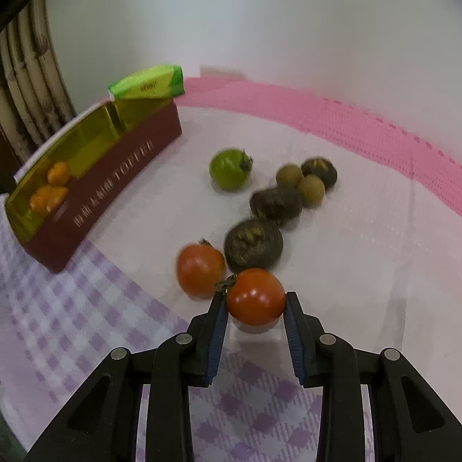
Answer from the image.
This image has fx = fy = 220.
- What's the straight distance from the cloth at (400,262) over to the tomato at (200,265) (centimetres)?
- Around 15.8 cm
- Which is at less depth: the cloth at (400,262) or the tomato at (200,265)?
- The tomato
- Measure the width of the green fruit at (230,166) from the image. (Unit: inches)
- Around 1.4 in
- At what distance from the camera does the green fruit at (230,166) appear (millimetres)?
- Around 172 mm
